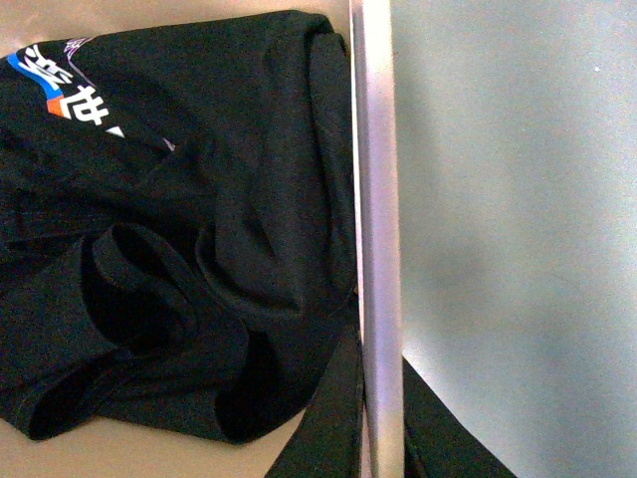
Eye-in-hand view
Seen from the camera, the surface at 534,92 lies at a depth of 35 centimetres.
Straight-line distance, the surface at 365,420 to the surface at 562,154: 34 centimetres.
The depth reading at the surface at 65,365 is 24 centimetres.
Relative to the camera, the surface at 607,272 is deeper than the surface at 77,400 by 7 centimetres.
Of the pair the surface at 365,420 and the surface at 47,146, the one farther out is the surface at 47,146.
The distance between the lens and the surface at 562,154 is 34 centimetres.
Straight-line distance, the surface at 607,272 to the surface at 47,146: 44 centimetres.
